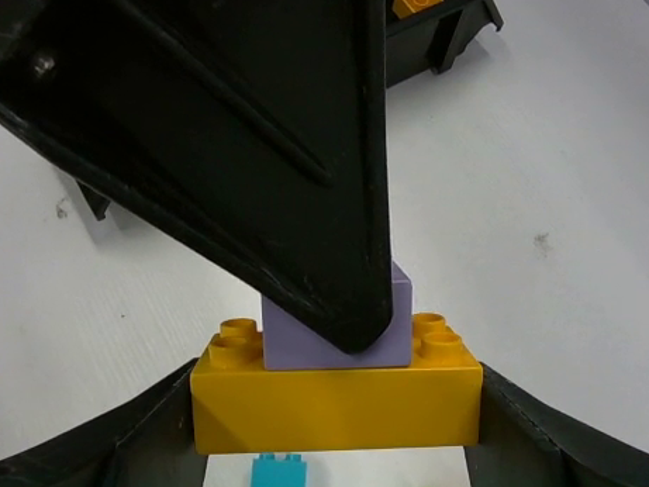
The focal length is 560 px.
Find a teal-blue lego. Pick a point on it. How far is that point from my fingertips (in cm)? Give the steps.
Where the fingertips would meet: at (336, 372), depth ≈ 14.9 cm
Teal-blue lego: at (276, 476), depth ≈ 31.8 cm
Forward = object depth - fingertip depth = 31.8 - 14.9 = 16.9 cm
Right of the fingertips ≈ -3.4 cm
Down from the fingertips ≈ 8.4 cm
Total distance = sqrt(forward^2 + right^2 + down^2) = sqrt(16.9^2 + (-3.4)^2 + 8.4^2) = 19.2 cm
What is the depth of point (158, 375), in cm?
36.1
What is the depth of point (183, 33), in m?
0.080
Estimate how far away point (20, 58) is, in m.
0.071
